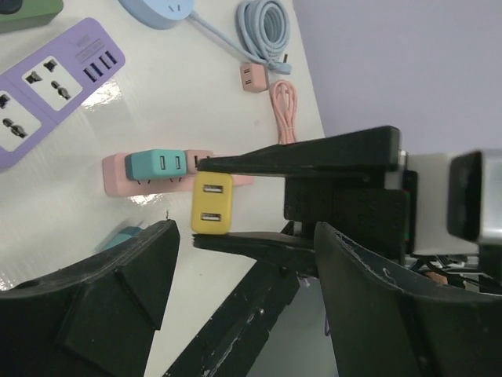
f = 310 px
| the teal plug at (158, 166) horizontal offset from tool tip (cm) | 8 to the left |
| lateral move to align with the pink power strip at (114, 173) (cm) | 13 to the left |
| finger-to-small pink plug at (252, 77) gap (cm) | 40 |
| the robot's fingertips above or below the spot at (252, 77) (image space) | below |
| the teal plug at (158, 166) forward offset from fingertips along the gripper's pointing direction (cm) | 11 |
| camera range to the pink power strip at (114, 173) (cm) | 30 |
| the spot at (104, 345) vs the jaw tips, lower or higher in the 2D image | lower |
